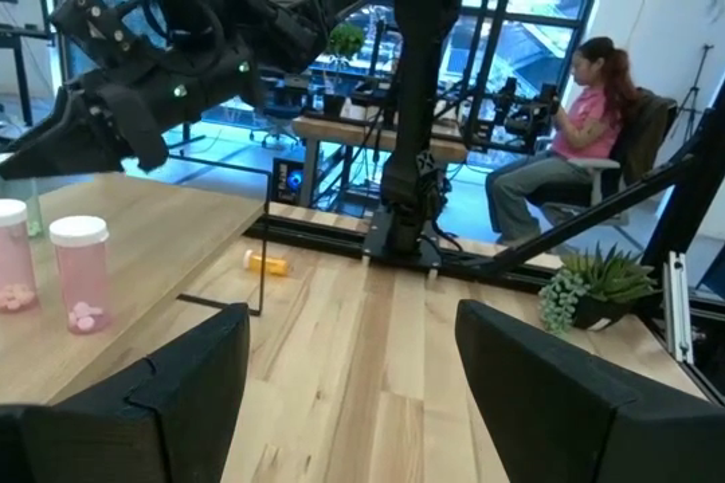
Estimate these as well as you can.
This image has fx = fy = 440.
In real life, the pink medicine bottle at (77, 232) is about 6cm long.
